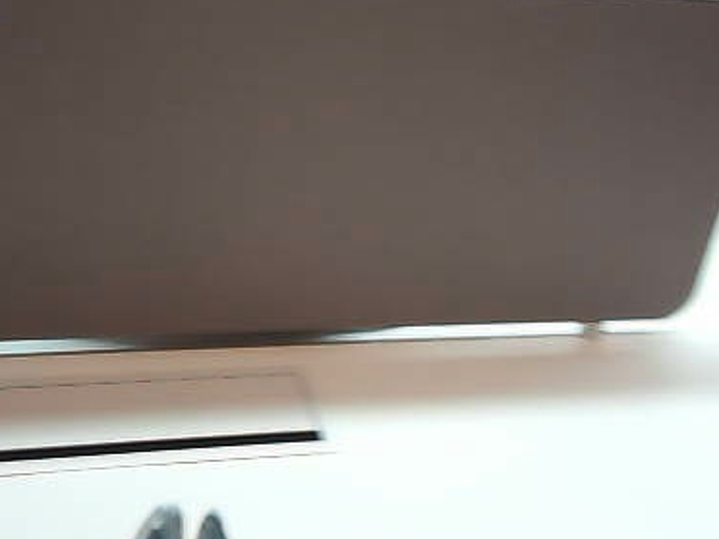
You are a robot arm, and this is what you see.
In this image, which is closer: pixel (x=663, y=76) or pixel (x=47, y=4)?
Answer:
Pixel (x=47, y=4), it seems.
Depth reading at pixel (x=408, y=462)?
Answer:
It's 709 mm away.
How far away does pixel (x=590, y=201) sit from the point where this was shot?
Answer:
Its depth is about 834 mm.
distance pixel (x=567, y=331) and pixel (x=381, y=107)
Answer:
Close to 348 mm.
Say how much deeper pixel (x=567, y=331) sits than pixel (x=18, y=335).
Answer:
198 mm behind.
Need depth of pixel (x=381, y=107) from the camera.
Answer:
Roughly 725 mm from the viewpoint.
